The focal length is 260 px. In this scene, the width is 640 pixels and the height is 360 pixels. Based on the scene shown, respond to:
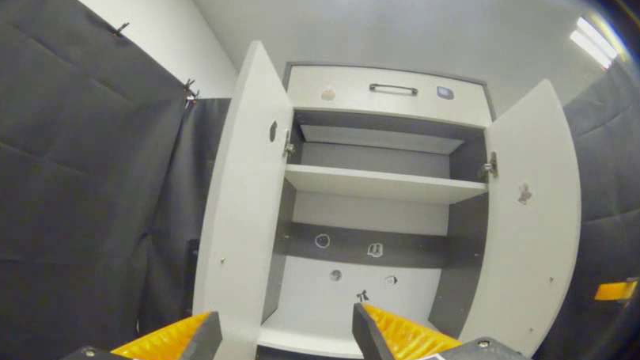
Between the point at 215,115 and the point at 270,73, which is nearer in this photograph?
the point at 270,73

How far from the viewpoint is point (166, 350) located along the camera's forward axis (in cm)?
7.0

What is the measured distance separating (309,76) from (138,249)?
430 mm

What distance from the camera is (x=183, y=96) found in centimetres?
50.3

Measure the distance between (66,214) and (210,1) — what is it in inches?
38.52

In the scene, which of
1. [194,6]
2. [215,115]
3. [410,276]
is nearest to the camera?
[410,276]

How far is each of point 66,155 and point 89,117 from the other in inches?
3.44

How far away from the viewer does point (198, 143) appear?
462mm

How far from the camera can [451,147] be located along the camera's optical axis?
1.022ft

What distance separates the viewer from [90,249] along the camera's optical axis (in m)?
0.27

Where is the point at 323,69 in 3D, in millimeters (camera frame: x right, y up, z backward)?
(8, 145, -268)

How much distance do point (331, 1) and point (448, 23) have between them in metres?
0.45

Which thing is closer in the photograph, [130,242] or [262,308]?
[262,308]

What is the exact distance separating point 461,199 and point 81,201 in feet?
1.86

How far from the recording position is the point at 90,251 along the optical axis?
0.891ft

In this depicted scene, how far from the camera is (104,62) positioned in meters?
0.29

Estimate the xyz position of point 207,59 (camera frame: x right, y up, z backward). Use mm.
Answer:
(-439, 570, -855)

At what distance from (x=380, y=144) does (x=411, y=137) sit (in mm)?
52

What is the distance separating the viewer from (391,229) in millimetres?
326

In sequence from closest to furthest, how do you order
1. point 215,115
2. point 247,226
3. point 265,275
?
1. point 247,226
2. point 265,275
3. point 215,115

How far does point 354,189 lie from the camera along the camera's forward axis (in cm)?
29.3

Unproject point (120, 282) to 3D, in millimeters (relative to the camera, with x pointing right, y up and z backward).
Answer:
(-342, -207, -305)
